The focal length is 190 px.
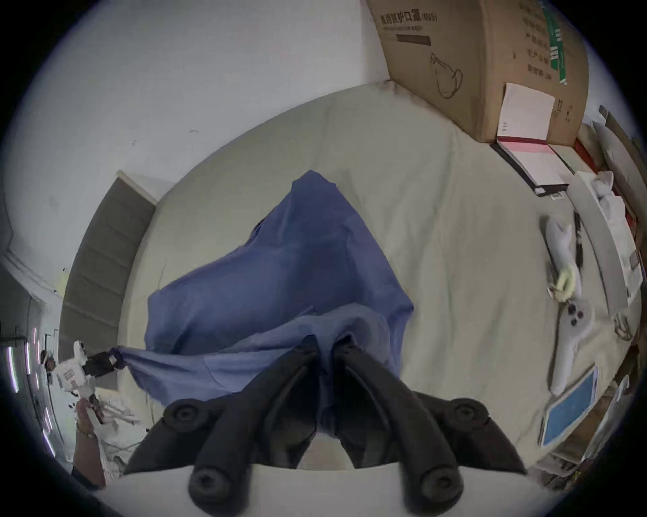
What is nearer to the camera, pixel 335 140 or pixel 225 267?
pixel 225 267

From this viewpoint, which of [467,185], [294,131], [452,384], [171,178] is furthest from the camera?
[171,178]

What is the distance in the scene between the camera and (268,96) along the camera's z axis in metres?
0.603

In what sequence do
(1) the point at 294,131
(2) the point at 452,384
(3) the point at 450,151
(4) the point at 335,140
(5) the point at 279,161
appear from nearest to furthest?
1. (2) the point at 452,384
2. (3) the point at 450,151
3. (4) the point at 335,140
4. (5) the point at 279,161
5. (1) the point at 294,131

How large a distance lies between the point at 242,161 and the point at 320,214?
0.456m

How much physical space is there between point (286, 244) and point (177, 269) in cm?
37.3

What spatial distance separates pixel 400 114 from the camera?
390 millimetres

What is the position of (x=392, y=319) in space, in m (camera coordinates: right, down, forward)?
(0.078, 0.068, 0.200)

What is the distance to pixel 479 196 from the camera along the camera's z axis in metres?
0.233

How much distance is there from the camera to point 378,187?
305mm

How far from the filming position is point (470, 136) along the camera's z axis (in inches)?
11.50

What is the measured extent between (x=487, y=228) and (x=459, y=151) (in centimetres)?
18.6

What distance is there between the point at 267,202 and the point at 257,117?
2.050ft

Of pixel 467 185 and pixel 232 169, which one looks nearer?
pixel 467 185

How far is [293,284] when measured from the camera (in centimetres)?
26.9

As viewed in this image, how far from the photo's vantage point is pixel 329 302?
23.8 cm

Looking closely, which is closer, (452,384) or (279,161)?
(452,384)

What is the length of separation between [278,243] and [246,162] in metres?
0.407

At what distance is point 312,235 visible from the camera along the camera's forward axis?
28.6 centimetres

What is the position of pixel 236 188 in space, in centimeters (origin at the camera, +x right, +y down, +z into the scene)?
(-24.4, -19.6, 47.6)

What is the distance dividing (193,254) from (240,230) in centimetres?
17.0

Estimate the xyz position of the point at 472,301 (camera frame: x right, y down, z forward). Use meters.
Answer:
(0.184, 0.052, 0.186)

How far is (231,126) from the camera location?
691 millimetres
